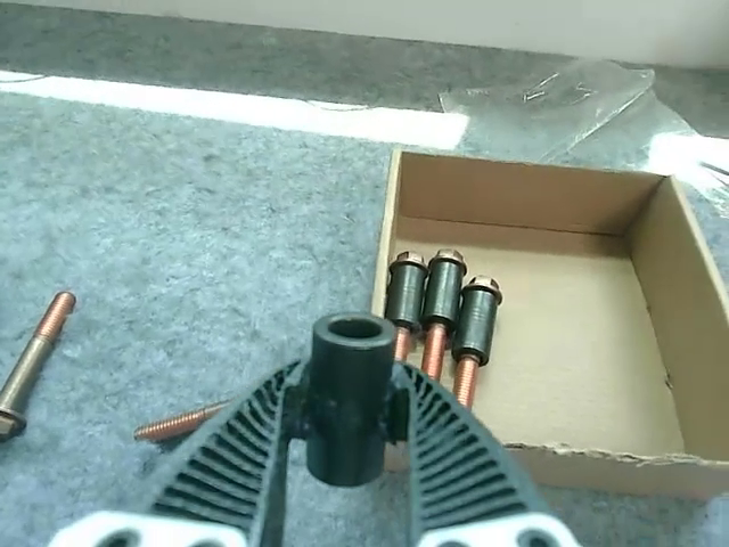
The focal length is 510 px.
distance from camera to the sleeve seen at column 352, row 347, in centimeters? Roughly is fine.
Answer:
roughly 11 centimeters
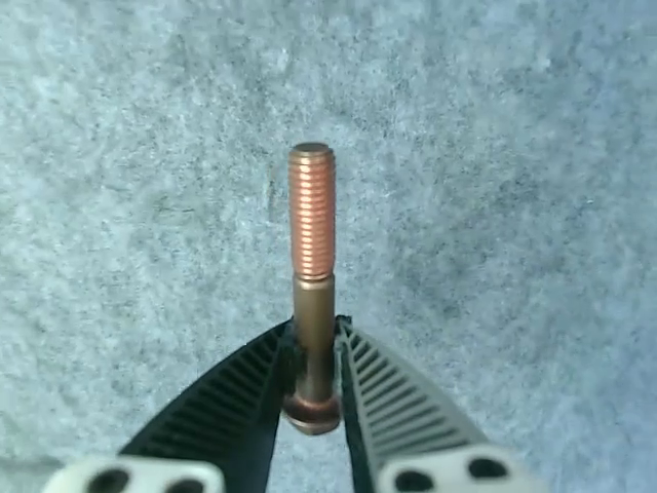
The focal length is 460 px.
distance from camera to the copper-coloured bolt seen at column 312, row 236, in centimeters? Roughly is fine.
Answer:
roughly 11 centimeters
